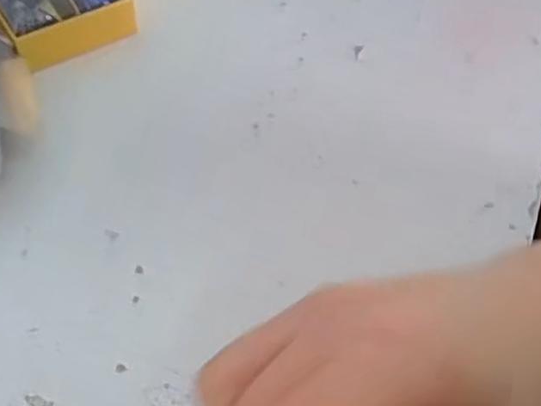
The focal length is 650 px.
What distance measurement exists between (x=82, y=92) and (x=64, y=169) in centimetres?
6.5

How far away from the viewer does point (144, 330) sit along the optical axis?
1.156 ft

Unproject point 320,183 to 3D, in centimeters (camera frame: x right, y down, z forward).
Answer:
(3.1, -1.2, 41.1)

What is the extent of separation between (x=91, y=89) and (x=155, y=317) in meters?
0.173

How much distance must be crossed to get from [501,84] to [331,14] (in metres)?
0.141

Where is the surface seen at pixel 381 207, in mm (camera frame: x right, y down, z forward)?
(68, 3, 399)

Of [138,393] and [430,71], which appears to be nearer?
[138,393]

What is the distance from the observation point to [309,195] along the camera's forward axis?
40.7 centimetres

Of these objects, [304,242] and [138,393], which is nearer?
[138,393]

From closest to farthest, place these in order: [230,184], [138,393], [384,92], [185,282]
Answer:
[138,393] → [185,282] → [230,184] → [384,92]

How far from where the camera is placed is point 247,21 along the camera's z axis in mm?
490

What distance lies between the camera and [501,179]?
41.3cm

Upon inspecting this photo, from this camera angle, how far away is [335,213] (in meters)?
0.398

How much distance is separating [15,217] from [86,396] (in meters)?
0.120

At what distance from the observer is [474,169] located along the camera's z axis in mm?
418

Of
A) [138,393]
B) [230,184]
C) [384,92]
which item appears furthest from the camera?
[384,92]

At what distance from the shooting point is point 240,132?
1.418 feet

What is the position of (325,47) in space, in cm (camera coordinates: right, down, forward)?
(4.1, -11.7, 48.4)

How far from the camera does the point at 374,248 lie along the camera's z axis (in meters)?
0.385

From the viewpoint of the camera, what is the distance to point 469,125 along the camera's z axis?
43.7 centimetres

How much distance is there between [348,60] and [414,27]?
64 mm

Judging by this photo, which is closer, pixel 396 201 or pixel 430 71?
pixel 396 201

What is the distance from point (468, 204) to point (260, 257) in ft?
0.438
